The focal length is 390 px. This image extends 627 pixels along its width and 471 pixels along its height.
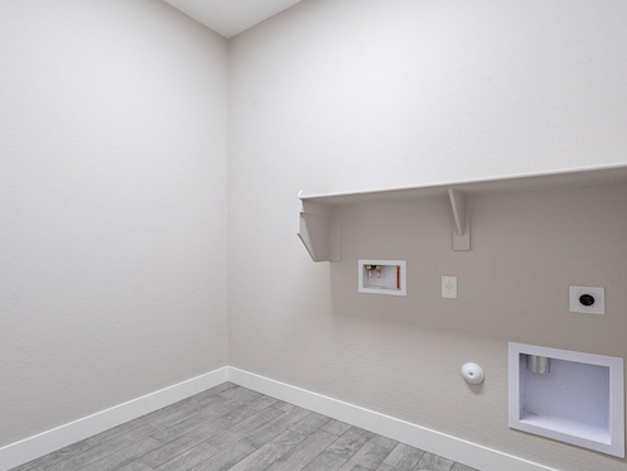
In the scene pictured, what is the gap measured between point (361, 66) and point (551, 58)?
92cm

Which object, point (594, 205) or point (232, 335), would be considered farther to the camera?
point (232, 335)

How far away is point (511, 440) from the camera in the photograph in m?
1.80

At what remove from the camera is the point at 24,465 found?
1732 millimetres

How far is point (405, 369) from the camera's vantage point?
2.08m

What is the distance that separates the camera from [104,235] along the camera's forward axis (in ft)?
6.90

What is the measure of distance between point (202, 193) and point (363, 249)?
4.02 ft

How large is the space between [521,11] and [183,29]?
2.01 m

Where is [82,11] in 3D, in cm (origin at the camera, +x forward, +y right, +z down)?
(201, -126, -121)

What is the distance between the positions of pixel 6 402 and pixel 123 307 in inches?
26.8

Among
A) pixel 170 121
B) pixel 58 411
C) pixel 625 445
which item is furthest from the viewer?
pixel 170 121

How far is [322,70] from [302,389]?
200cm

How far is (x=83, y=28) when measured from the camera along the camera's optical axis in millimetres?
2022

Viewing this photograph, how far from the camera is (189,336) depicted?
2.59 metres

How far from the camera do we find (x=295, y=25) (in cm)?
253

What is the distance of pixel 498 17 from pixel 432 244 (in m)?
1.09

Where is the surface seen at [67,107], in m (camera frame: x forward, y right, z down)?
(1.95, -1.30, -0.67)

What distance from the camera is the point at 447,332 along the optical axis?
6.45 ft

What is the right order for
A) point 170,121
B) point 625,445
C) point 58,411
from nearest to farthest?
point 625,445 < point 58,411 < point 170,121

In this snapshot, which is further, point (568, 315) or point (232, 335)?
point (232, 335)

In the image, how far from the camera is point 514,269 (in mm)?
1809

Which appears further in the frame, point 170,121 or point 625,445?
point 170,121

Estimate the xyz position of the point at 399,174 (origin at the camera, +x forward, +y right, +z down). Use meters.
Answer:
(2.10, 0.45, -0.32)
